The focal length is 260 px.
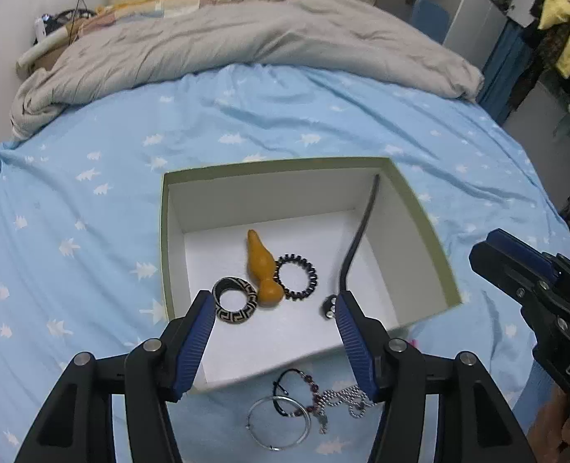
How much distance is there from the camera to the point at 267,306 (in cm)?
27.0

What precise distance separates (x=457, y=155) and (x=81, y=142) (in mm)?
829

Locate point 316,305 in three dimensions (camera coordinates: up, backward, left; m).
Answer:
(-0.084, -0.281, -0.036)

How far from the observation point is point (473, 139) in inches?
22.86

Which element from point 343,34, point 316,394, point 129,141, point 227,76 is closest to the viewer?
point 316,394

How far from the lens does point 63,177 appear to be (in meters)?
0.294

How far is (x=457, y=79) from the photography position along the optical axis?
0.668 metres

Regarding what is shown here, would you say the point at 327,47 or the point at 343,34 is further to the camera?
the point at 343,34

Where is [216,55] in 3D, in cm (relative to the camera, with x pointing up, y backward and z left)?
(40.4, -46.9, 15.3)

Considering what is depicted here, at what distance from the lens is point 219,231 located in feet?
0.987

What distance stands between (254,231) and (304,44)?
52.0 centimetres

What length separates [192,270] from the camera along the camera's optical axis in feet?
0.892

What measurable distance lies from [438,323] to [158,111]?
0.583m

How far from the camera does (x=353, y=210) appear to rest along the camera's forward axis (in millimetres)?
354

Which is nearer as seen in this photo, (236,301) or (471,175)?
(236,301)

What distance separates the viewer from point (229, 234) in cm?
30.2

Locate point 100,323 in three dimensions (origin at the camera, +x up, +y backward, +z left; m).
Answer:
(-0.106, -0.219, 0.207)

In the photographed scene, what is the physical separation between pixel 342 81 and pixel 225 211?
49.7cm

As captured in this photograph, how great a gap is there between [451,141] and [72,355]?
0.851 m

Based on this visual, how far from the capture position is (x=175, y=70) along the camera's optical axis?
449 millimetres

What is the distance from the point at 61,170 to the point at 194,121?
0.852 feet

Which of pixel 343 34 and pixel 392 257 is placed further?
pixel 343 34

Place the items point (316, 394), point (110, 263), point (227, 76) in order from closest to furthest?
point (316, 394), point (110, 263), point (227, 76)
